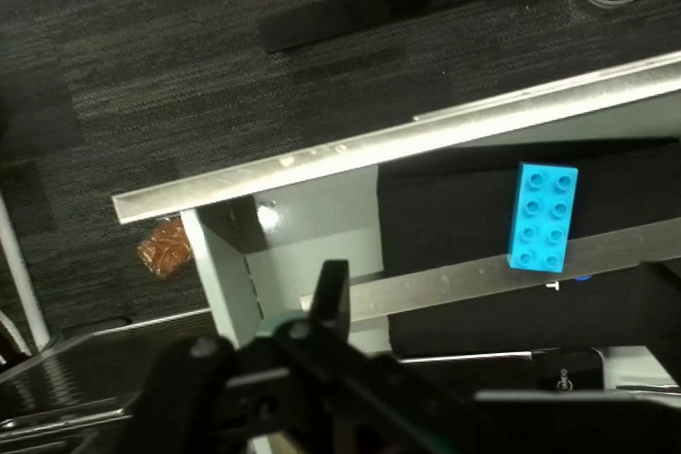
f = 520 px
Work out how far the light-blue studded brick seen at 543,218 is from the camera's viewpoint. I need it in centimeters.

About 31.8 cm.

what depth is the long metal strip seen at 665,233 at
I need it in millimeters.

It's roughly 341 mm from the lens.

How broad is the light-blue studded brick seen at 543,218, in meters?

About 0.035 m.

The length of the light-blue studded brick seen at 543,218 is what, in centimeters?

About 6.6 cm.

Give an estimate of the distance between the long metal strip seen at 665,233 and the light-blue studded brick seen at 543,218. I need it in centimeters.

Just about 9.0 cm.

